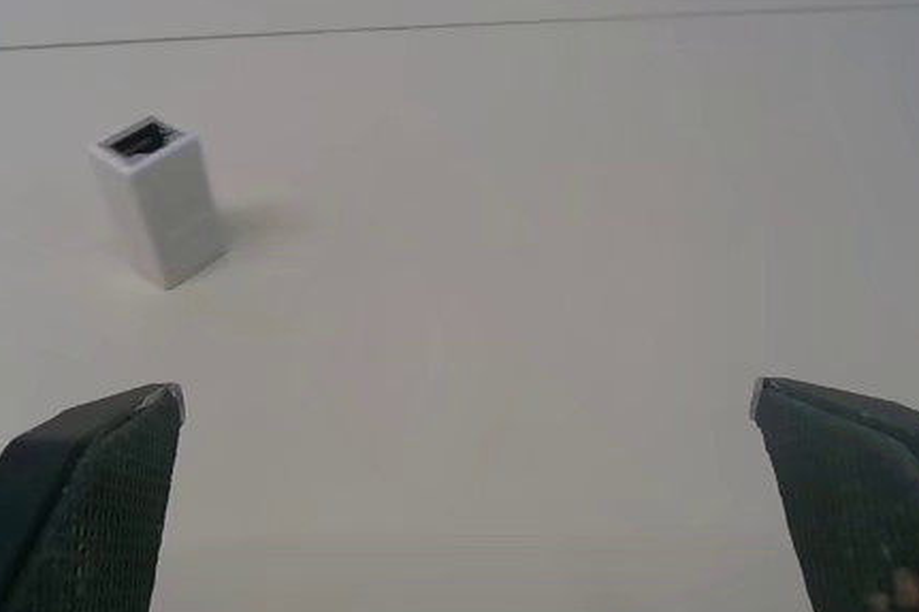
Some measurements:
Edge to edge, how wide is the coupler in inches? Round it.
roughly 1 inch
